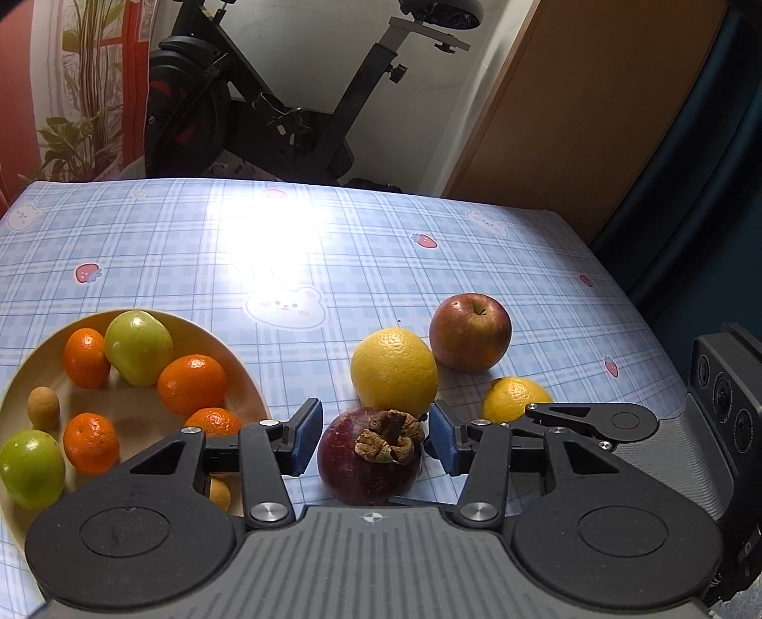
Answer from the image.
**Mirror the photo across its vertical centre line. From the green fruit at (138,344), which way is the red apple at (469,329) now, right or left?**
left

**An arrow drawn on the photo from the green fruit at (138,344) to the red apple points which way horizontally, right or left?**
right

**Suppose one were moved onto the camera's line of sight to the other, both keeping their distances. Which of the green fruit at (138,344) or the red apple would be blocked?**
the red apple

